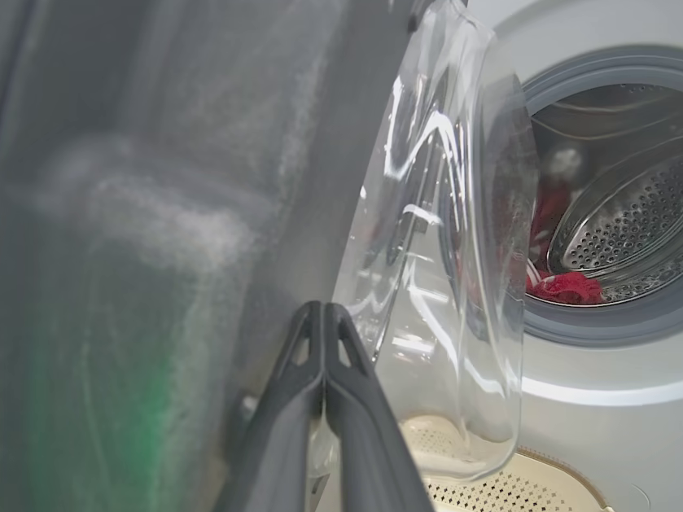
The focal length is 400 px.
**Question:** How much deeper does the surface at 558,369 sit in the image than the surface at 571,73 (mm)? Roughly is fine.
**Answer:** 122

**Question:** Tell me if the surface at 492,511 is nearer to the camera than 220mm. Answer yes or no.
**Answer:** no

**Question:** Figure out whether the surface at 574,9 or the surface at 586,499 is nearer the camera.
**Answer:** surface at 574,9

